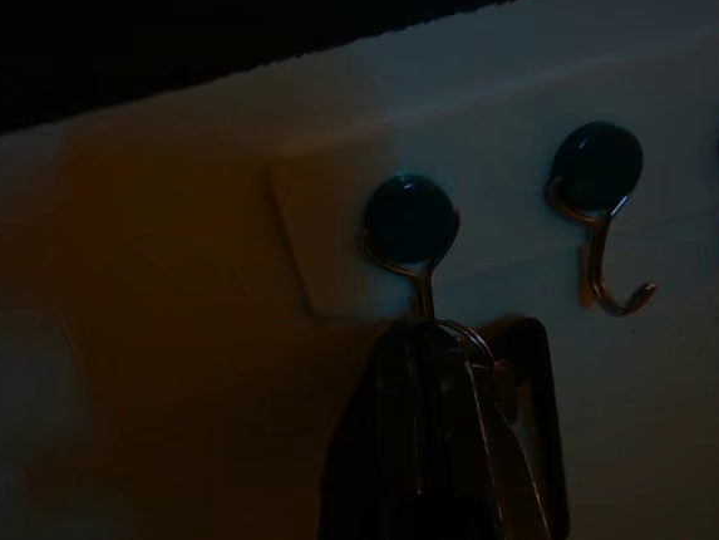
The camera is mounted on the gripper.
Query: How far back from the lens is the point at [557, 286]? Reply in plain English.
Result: Roughly 11.6cm from the viewpoint.
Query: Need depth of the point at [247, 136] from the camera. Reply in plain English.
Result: I'd estimate 9.5cm.
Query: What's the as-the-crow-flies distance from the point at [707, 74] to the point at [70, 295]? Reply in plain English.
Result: About 13.5cm.
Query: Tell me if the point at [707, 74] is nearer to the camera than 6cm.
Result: No.
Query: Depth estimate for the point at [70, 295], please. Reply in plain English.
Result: Its depth is about 10.0cm.
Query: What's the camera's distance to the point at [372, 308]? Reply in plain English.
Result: It's roughly 10.9cm from the lens.
